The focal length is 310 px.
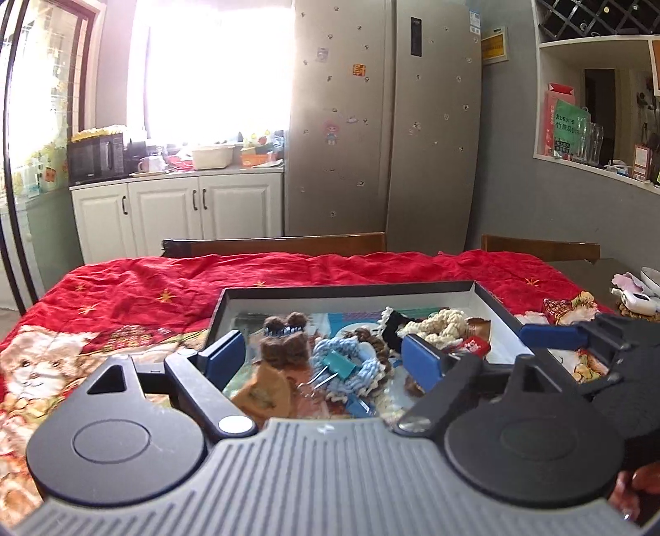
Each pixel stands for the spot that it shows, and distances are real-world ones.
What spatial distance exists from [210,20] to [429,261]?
215.5 cm

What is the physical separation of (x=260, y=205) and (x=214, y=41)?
1.25m

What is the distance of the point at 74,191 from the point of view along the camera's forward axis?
1365 mm

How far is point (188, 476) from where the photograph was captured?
0.04m

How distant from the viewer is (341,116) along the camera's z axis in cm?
116.4

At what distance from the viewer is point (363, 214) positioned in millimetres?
1345

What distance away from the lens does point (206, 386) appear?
0.08m

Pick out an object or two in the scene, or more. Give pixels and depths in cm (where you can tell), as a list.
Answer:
- light-blue braided hair tie [362,367]
- teal binder clip [338,366]: 23.8 cm
- brown fuzzy hair clip [284,342]: 26.2 cm

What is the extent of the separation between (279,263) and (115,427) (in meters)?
0.42

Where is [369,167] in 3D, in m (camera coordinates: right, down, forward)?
(0.184, -0.408, 1.268)

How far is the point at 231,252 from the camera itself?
0.59 metres

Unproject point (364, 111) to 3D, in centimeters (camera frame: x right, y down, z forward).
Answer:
(15.5, -63.2, 116.9)

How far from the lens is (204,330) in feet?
1.06

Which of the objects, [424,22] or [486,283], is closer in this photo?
[486,283]

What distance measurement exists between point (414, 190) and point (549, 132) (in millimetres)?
681

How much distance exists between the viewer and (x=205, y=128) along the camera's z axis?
1804mm

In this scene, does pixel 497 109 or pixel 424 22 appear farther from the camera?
pixel 497 109

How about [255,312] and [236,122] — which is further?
[236,122]
